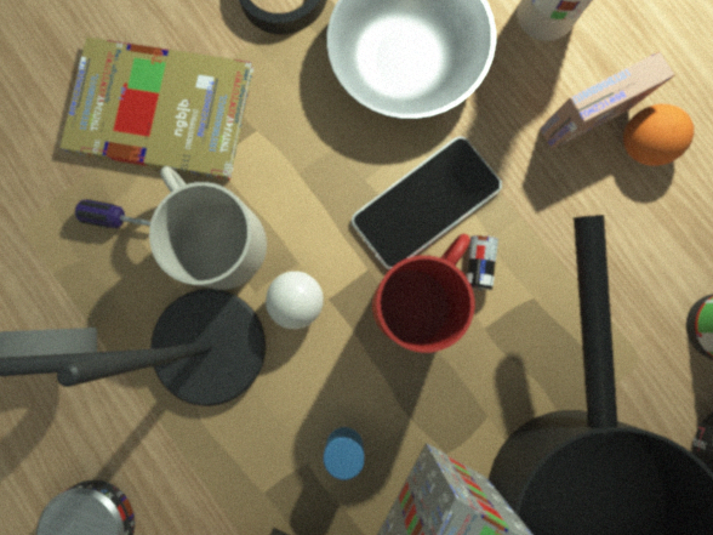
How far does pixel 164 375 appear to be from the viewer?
52.4cm

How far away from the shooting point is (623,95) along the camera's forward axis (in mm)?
483

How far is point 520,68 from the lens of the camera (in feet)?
1.86

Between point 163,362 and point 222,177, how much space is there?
0.22 metres

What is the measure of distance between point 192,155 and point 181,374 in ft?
0.72

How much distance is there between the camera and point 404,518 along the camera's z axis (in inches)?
18.28

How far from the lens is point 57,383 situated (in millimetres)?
537

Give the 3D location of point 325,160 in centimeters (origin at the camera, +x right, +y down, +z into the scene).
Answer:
(-3.3, -11.0, 55.8)

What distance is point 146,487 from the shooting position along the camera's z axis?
528mm

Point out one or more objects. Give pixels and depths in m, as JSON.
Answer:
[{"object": "cylinder", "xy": [343, 454], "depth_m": 0.483}, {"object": "battery", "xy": [482, 262], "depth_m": 0.523}, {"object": "mug", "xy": [206, 234], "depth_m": 0.547}]

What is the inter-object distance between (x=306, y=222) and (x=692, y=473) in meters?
0.40

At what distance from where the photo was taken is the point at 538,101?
1.851ft

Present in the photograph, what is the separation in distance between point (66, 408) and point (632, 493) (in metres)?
0.55

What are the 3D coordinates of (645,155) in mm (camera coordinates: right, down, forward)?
(267, -104, 523)

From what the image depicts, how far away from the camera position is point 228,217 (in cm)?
54.8
